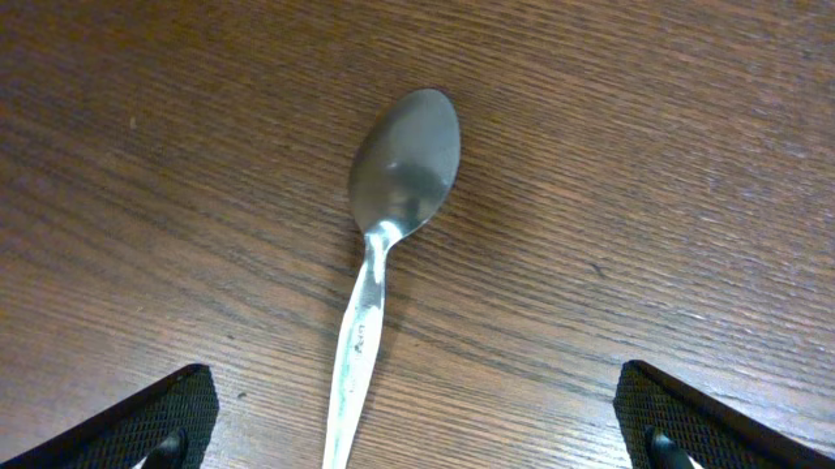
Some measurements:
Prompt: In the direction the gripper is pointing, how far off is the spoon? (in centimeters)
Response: 3.9

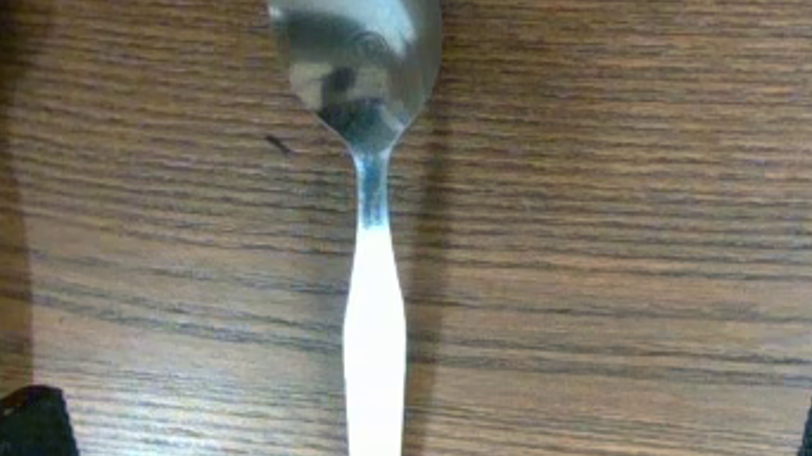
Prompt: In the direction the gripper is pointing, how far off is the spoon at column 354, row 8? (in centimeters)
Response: 5.0

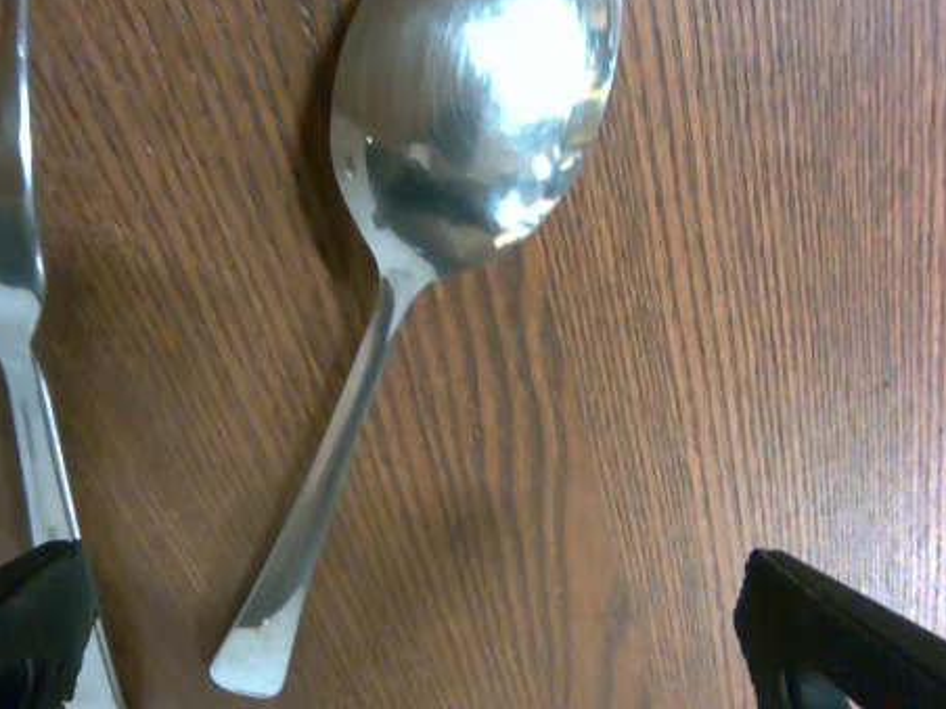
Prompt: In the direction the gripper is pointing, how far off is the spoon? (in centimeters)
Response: 4.0

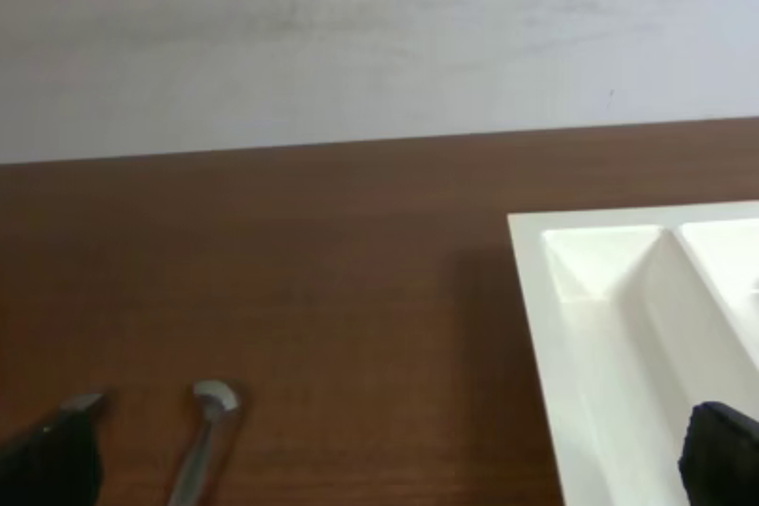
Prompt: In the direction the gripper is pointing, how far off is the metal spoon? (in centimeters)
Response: 18.5

